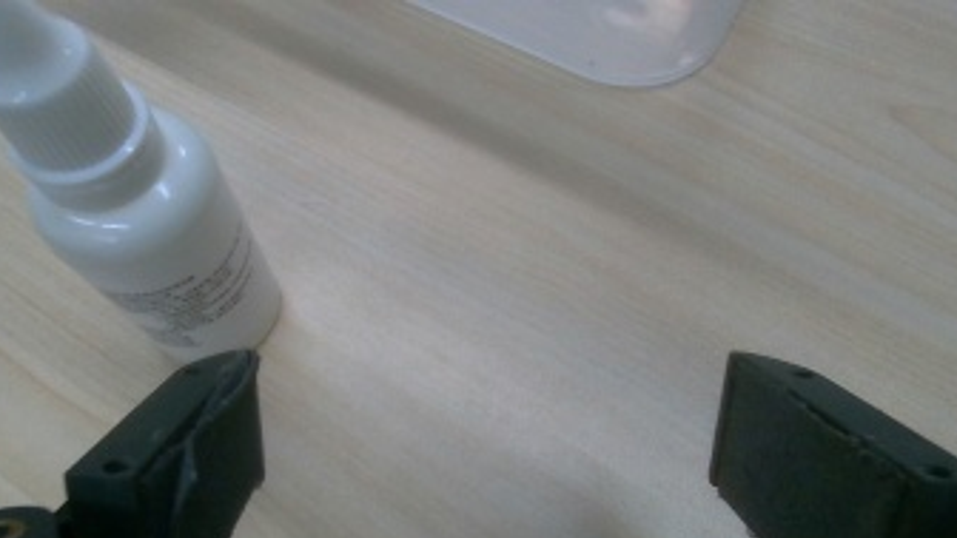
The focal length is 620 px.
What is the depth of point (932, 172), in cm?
15.1
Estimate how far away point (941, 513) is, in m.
0.060
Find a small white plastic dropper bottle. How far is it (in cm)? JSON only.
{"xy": [132, 214], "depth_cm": 8.9}
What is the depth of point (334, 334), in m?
0.141
